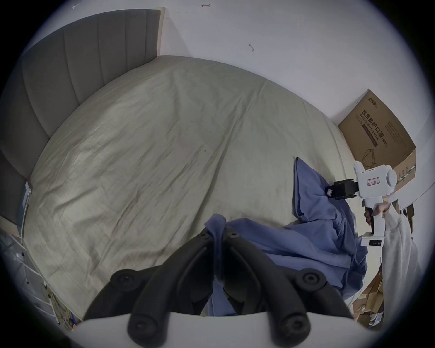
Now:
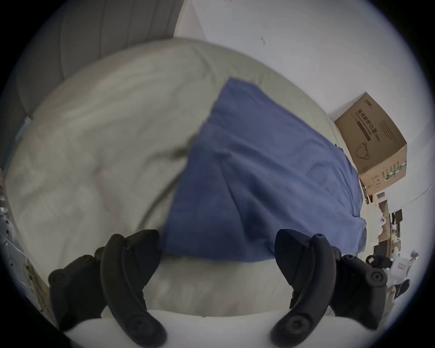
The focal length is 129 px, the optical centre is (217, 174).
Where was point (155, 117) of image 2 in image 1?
[123, 214]
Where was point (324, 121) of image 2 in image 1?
[326, 134]
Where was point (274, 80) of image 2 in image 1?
[265, 98]
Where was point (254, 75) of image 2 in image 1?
[239, 101]
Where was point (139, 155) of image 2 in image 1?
[118, 255]
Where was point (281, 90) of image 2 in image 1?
[273, 112]
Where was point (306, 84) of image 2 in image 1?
[305, 90]
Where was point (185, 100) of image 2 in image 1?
[147, 185]
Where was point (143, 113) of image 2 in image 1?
[113, 209]
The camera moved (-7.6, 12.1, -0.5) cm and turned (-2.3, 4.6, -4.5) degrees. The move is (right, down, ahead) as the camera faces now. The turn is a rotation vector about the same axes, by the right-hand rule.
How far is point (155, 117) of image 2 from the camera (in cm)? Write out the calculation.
In image 1: (123, 214)
Lens distortion: too large to triangulate
Estimated depth ≈ 15.2 cm
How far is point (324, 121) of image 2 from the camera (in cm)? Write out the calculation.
In image 1: (326, 134)
Lens distortion: too large to triangulate
Estimated depth ≈ 52.7 cm
